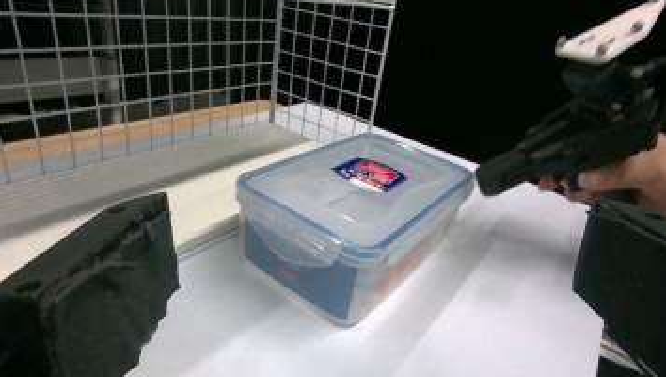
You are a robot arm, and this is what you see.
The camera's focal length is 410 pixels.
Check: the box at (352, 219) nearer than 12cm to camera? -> No
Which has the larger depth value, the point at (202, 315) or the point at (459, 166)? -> point at (459, 166)
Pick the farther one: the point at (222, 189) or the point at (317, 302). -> point at (222, 189)
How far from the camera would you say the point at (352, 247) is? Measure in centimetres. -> 23.6
